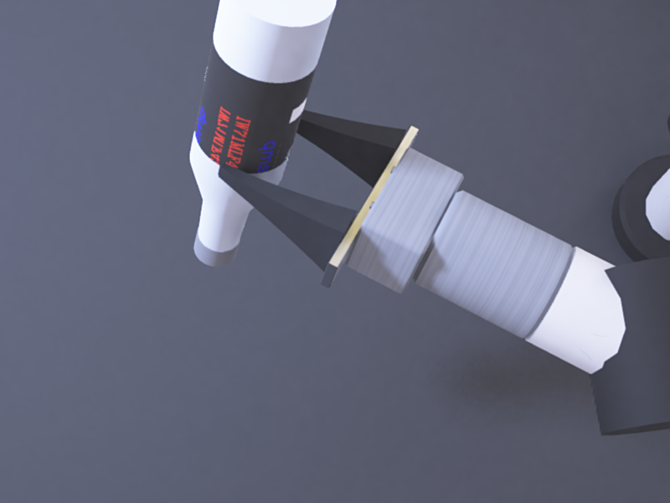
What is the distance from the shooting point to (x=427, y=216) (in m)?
0.601

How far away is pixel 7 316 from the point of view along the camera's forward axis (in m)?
0.945

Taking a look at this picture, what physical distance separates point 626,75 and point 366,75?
0.834 feet

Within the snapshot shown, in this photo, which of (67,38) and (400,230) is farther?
(67,38)

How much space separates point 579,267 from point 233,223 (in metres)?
0.225

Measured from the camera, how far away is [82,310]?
94.7cm

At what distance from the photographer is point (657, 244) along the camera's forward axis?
3.039 ft

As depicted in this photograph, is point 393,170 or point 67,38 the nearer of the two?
point 393,170

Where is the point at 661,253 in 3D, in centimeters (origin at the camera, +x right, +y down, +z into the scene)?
(29.2, 0.2, 92.4)

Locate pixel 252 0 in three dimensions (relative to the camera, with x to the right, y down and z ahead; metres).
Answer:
(-0.043, -0.130, 0.533)

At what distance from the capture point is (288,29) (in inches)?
20.85

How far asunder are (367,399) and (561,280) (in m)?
0.370

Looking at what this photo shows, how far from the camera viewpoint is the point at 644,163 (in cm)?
95.0

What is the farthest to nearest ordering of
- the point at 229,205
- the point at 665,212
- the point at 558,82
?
1. the point at 558,82
2. the point at 665,212
3. the point at 229,205

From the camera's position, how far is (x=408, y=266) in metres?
0.595

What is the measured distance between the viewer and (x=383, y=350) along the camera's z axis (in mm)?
937
